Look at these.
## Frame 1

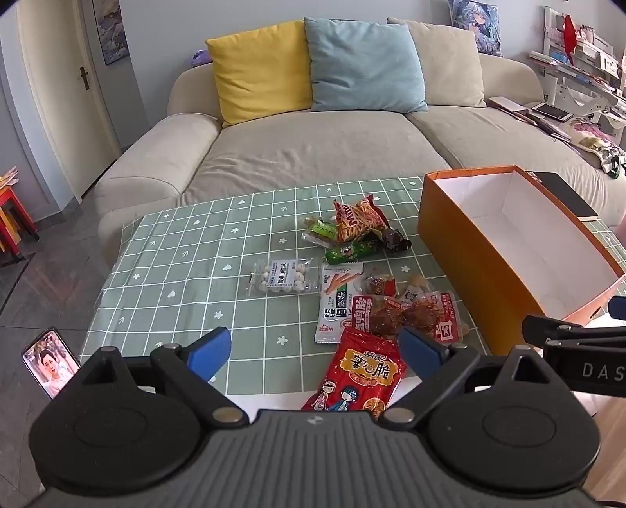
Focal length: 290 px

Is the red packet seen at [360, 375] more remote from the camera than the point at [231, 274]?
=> no
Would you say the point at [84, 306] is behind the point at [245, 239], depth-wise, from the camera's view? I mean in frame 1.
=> yes
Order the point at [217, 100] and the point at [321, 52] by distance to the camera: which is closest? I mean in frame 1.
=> the point at [321, 52]
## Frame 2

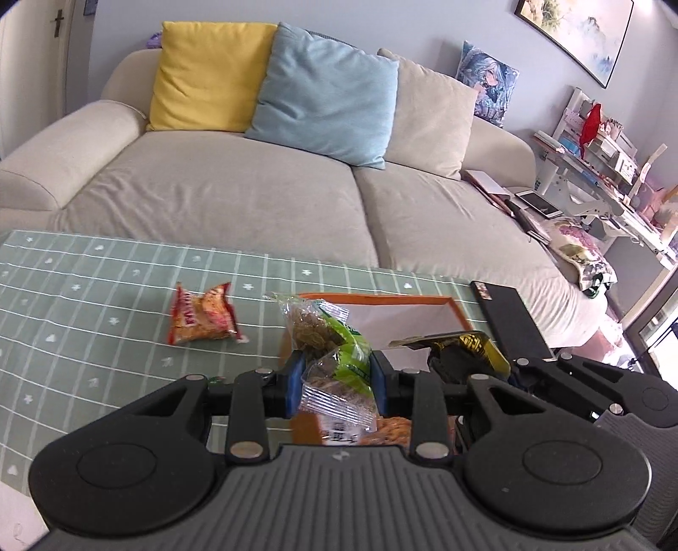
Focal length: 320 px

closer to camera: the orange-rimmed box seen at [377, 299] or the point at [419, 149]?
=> the orange-rimmed box seen at [377, 299]
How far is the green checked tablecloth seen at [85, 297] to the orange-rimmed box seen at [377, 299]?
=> 42.8 cm
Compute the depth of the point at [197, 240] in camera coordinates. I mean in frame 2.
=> 53.9 cm
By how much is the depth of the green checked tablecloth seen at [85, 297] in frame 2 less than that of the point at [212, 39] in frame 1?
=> 50.7 cm
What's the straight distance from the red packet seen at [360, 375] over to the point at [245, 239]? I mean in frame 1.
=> 33.2 cm
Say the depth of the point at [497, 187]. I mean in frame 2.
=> 113.4 cm
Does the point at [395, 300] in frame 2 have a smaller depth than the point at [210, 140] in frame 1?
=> yes
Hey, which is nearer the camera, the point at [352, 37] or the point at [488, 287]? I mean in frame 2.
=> the point at [488, 287]
